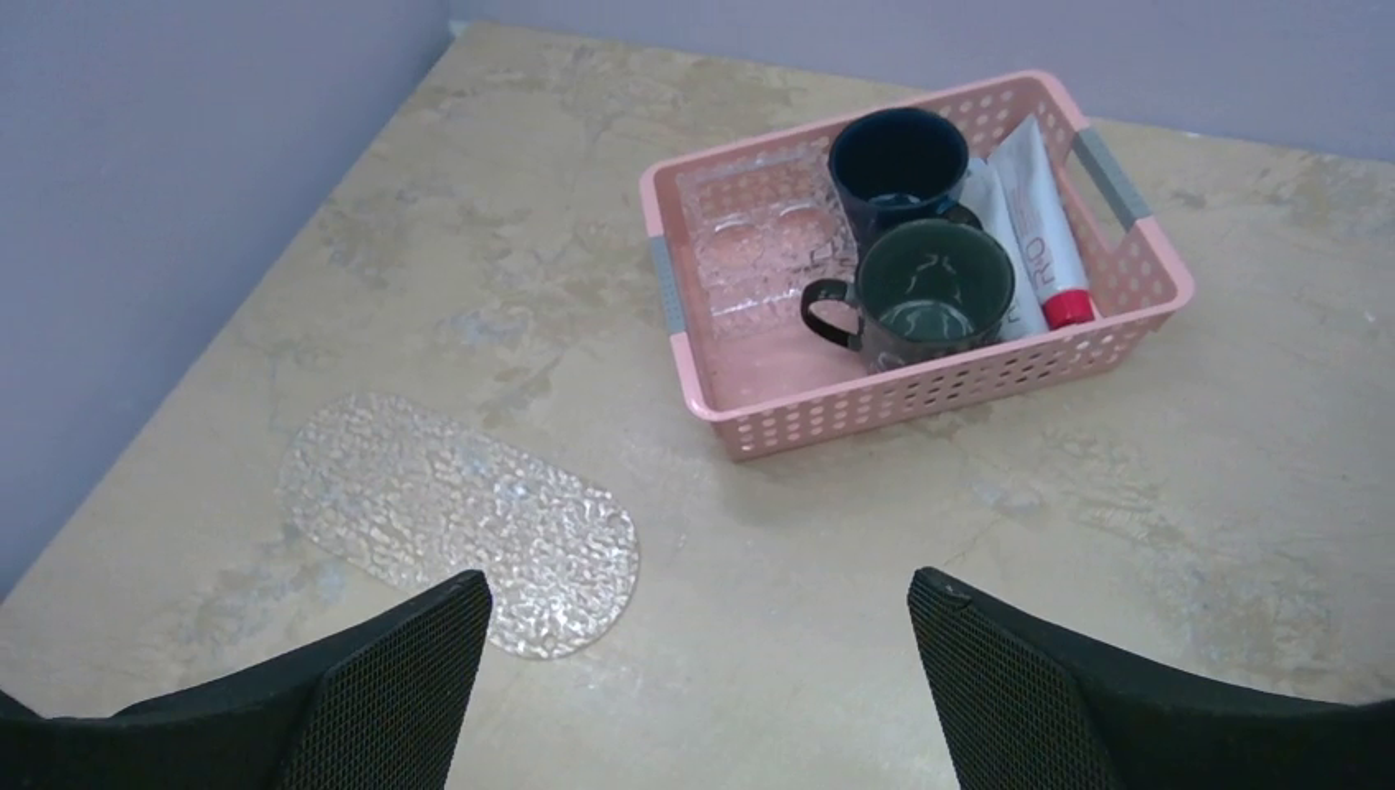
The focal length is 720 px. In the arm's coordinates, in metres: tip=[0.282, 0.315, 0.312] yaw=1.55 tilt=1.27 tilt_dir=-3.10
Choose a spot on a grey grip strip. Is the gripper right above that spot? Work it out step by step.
Grey grip strip: pixel (1096, 157)
Spot straight below the gripper: (790, 730)
Error right in the image ≈ 0.220 m
Error up in the image ≈ 0.318 m
Image right, in the arm's axes = (cos(yaw), sin(yaw)) = (cos(1.55), sin(1.55)) = (0.021, 1.000)
Image up, in the arm's axes = (-sin(yaw), cos(yaw)) = (-1.000, 0.021)
Move = error right × image right + error up × image up = 0.220 × (0.021, 1.000) + 0.318 × (-1.000, 0.021) = (-0.313, 0.227) m
Goal = tip + move = (0.282, 0.315) + (-0.313, 0.227) = (-0.031, 0.542) m
Length of the move = √((-0.313)² + 0.227²) = 0.387 m
Lined up (within 0.02 m)? 0.387 ≥ 0.02, so no
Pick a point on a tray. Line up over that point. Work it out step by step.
Tray: pixel (742, 213)
Spot straight below the gripper: (790, 730)
Error right in the image ≈ -0.010 m
Error up in the image ≈ 0.351 m
Image right, in the arm's axes = (cos(yaw), sin(yaw)) = (cos(1.55), sin(1.55)) = (0.021, 1.000)
Image up, in the arm's axes = (-sin(yaw), cos(yaw)) = (-1.000, 0.021)
Move = error right × image right + error up × image up = -0.010 × (0.021, 1.000) + 0.351 × (-1.000, 0.021) = (-0.351, -0.003) m
Goal = tip + move = (0.282, 0.315) + (-0.351, -0.003) = (-0.069, 0.312) m
Length of the move = √((-0.351)² + (-0.003)²) = 0.351 m
Lined up to begin with (within 0.02 m)? 0.351 ≥ 0.02, so no
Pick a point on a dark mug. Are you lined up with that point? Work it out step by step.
Dark mug: pixel (926, 292)
Spot straight below the gripper: (790, 730)
Error right in the image ≈ 0.107 m
Error up in the image ≈ 0.246 m
Image right, in the arm's axes = (cos(yaw), sin(yaw)) = (cos(1.55), sin(1.55)) = (0.021, 1.000)
Image up, in the arm's axes = (-sin(yaw), cos(yaw)) = (-1.000, 0.021)
Move = error right × image right + error up × image up = 0.107 × (0.021, 1.000) + 0.246 × (-1.000, 0.021) = (-0.244, 0.112) m
Goal = tip + move = (0.282, 0.315) + (-0.244, 0.112) = (0.038, 0.427) m
Length of the move = √((-0.244)² + 0.112²) = 0.268 m
Lined up (within 0.02 m)? 0.268 ≥ 0.02, so no
